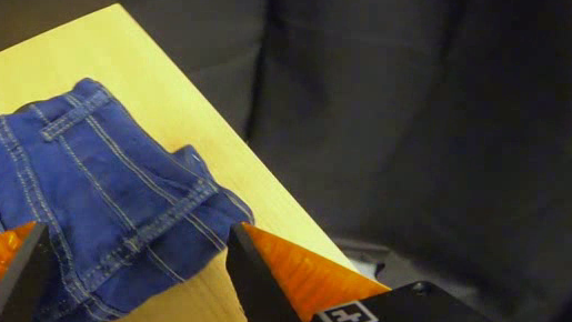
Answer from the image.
between the surface at x=203, y=39 and the jeans at pixel x=107, y=185 which is further from camera
the surface at x=203, y=39

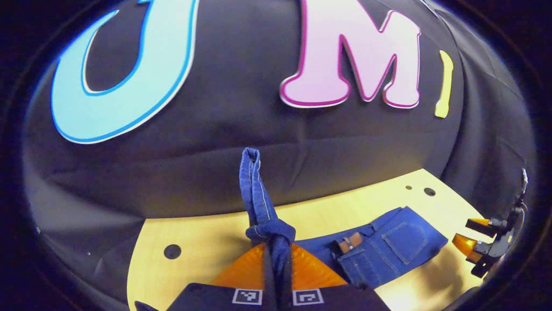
between the cuffs at pixel x=258, y=205 and the surface at x=355, y=217 which is further from camera
the surface at x=355, y=217

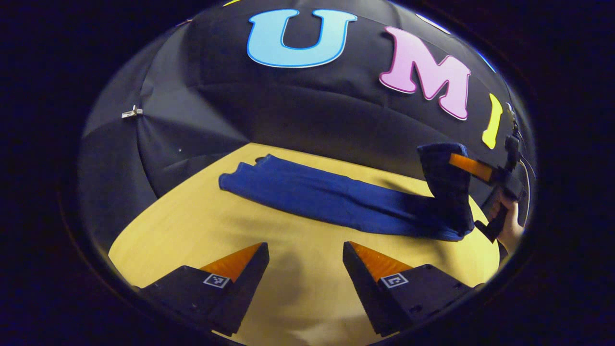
between the long dark blue denim jeans at pixel x=336, y=199 and the table at pixel x=307, y=288 which is further from camera
the long dark blue denim jeans

